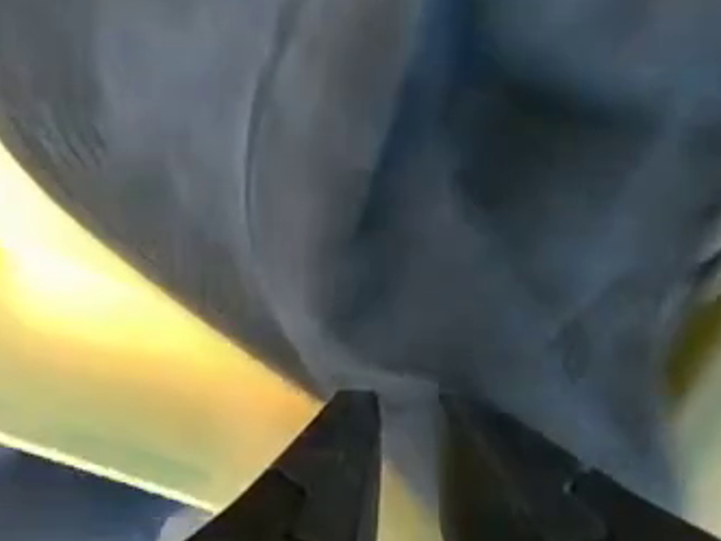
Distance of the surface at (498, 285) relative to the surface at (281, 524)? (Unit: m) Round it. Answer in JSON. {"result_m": 0.07}
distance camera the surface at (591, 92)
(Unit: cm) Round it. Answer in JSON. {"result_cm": 12}
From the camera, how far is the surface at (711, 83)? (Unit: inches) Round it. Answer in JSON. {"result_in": 5}
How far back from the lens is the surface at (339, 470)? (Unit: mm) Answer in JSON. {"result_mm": 74}
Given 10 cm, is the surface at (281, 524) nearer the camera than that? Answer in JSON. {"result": true}
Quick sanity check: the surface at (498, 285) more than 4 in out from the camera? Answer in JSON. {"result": true}
